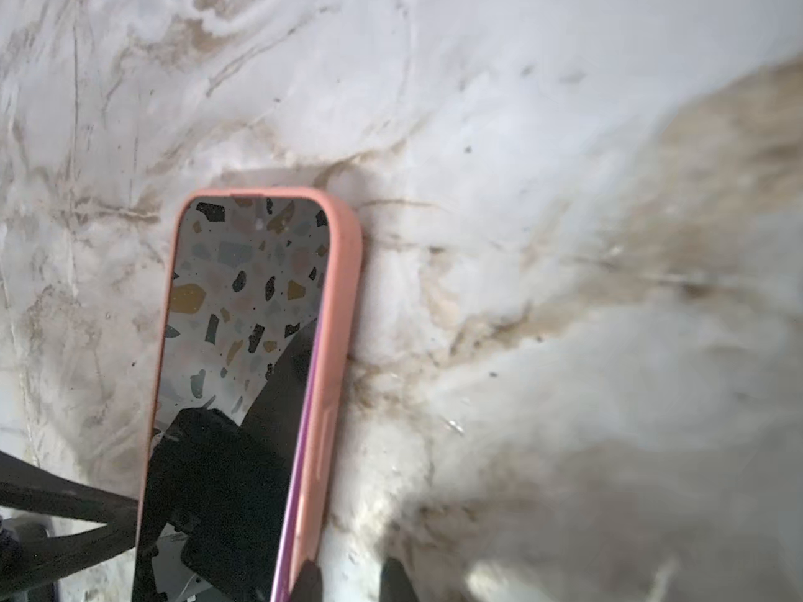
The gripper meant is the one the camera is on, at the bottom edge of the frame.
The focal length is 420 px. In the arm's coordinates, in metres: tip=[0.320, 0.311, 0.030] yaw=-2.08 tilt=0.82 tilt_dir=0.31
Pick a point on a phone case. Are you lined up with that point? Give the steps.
Phone case: at (320, 405)
Spot straight below the gripper: (379, 562)
Gap right in the picture ≈ -0.006 m
Gap up in the picture ≈ 0.038 m
Picture right, in the arm's axes = (cos(yaw), sin(yaw)) = (cos(-2.08), sin(-2.08)) = (-0.487, -0.873)
Picture up, in the arm's axes = (-sin(yaw), cos(yaw)) = (0.873, -0.487)
Move = gap right × picture right + gap up × picture up = -0.006 × (-0.487, -0.873) + 0.038 × (0.873, -0.487) = (0.036, -0.013) m
Target = tip + move = (0.320, 0.311) + (0.036, -0.013) = (0.356, 0.298) m
Distance to move = √(0.036² + (-0.013)²) = 0.038 m
Lined up (within 0.02 m)? 0.038 ≥ 0.02, so no
